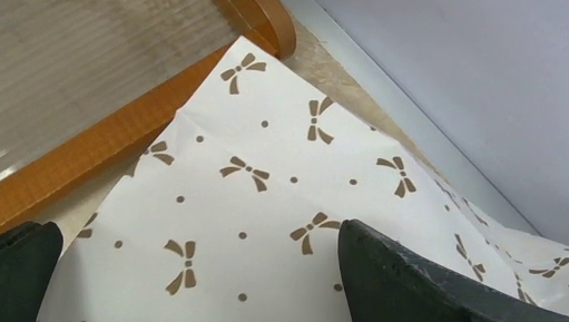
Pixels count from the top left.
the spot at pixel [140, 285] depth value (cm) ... 14
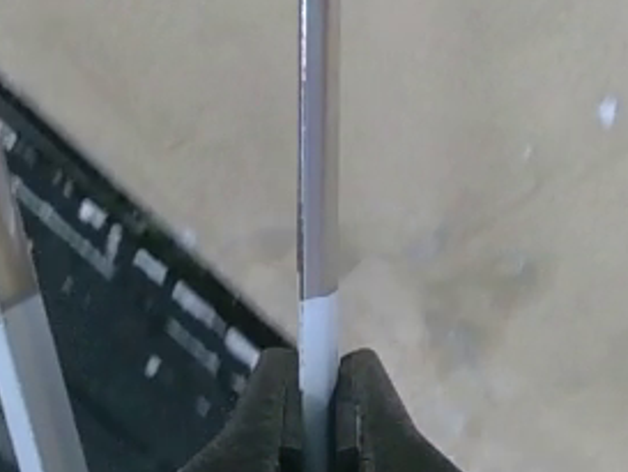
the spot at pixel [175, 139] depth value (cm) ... 26
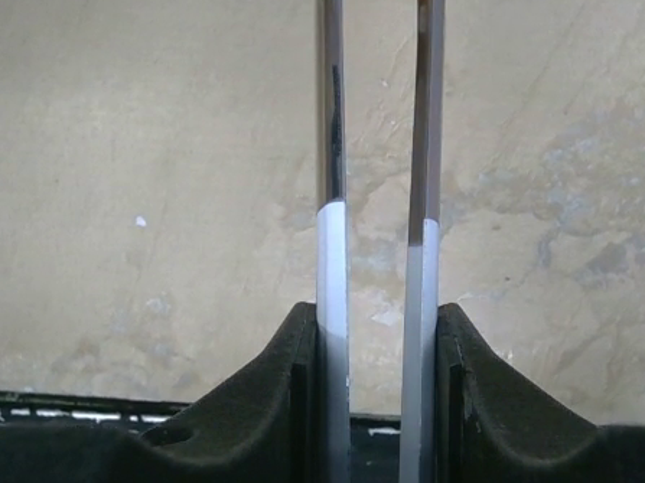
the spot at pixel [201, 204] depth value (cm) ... 33
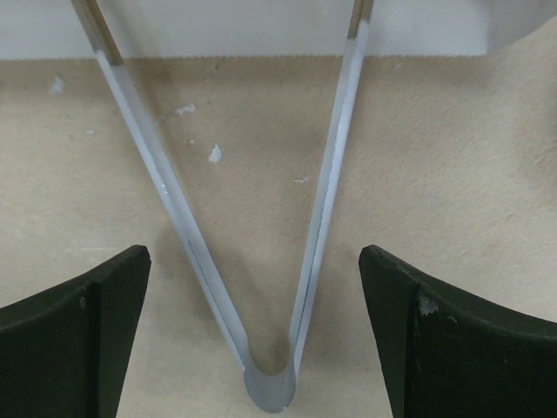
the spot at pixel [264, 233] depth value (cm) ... 16
